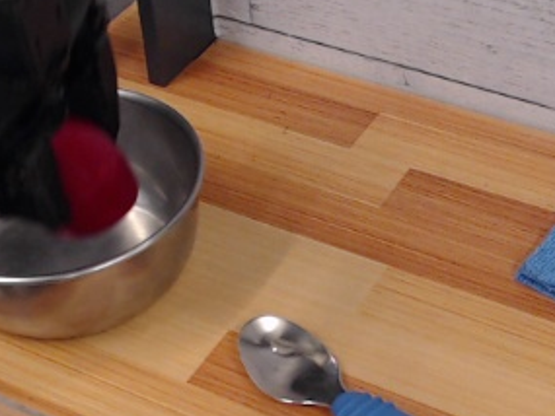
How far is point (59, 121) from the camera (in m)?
0.478
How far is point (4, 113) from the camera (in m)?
0.396
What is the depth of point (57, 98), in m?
0.436
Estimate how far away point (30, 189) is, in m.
0.416
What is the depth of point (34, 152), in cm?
40.7
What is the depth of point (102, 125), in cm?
47.2
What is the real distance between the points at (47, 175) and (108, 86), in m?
0.053
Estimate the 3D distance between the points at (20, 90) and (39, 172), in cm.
2.9
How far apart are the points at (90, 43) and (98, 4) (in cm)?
2.2
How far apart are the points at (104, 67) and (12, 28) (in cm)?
6.5
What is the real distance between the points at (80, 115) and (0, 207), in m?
0.053
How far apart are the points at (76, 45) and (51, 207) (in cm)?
6.2
